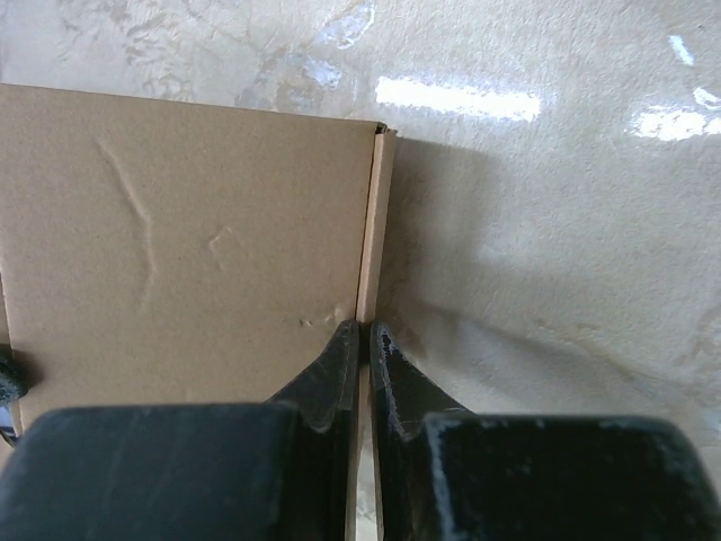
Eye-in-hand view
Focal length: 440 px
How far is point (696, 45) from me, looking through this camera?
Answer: around 11.7 centimeters
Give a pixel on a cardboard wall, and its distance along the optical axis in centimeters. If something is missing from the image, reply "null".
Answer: (192, 225), 13.5 centimeters
